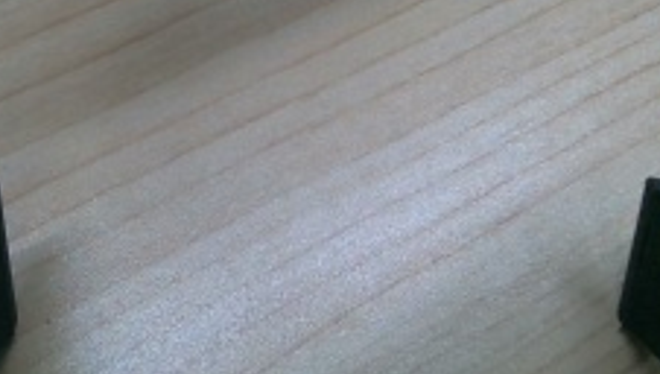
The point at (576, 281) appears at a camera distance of 54 millimetres.
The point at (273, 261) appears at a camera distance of 51 millimetres.
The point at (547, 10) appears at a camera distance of 65 millimetres.
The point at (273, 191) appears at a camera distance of 54 millimetres.
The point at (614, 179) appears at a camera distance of 58 millimetres.
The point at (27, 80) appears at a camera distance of 55 millimetres.
